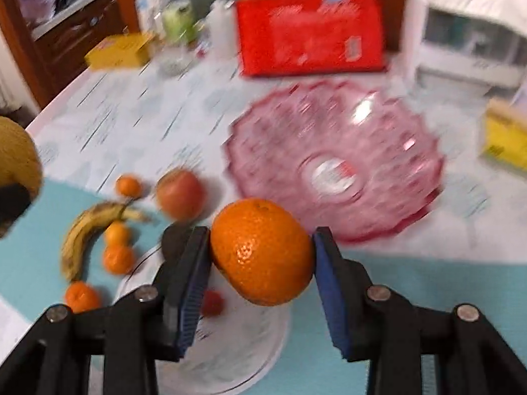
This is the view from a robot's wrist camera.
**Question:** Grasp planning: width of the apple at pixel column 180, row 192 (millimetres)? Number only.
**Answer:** 66

